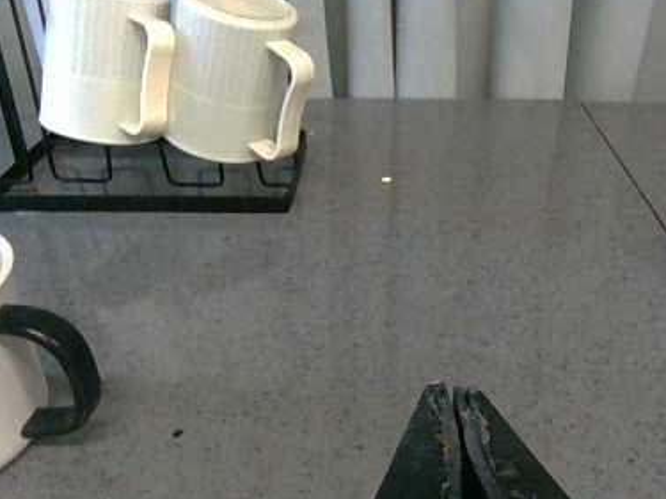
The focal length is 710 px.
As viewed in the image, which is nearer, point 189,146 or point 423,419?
point 423,419

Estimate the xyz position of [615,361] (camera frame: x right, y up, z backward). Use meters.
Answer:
(0.151, -0.060, -0.371)

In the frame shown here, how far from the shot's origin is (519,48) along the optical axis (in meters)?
0.721

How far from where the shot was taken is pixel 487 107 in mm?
709

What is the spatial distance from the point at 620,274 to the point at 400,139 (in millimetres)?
259

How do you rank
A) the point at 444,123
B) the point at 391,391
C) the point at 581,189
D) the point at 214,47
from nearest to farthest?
the point at 391,391, the point at 214,47, the point at 581,189, the point at 444,123

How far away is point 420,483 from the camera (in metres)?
0.076

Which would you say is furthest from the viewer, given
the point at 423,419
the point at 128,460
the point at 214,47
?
the point at 214,47

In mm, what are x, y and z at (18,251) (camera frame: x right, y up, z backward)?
(-209, -1, -481)

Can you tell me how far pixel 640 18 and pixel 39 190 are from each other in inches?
23.20

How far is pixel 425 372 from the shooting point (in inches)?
14.47

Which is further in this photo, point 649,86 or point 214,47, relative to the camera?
point 649,86

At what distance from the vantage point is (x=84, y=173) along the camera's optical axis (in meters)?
0.579

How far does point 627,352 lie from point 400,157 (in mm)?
283

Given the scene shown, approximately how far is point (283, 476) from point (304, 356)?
0.262 feet

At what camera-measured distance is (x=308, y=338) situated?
392mm

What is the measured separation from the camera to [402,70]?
0.738m

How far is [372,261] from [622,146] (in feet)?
0.978

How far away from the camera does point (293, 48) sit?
1.431 feet

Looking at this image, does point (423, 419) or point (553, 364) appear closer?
point (423, 419)

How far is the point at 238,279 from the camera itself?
17.54 inches

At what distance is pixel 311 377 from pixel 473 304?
0.113m

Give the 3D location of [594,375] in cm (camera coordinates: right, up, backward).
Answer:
(13.6, -6.6, -36.2)
